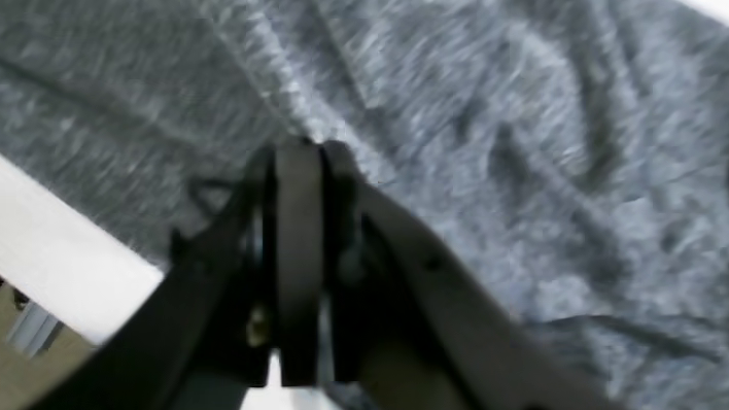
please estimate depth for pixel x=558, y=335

Roughly 23 cm.

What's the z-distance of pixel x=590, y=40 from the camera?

Roughly 21 cm.

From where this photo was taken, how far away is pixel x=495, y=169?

Roughly 22 cm.

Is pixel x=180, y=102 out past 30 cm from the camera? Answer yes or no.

No.

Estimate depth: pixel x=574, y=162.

Roughly 22 cm.

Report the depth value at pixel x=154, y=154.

Roughly 22 cm.

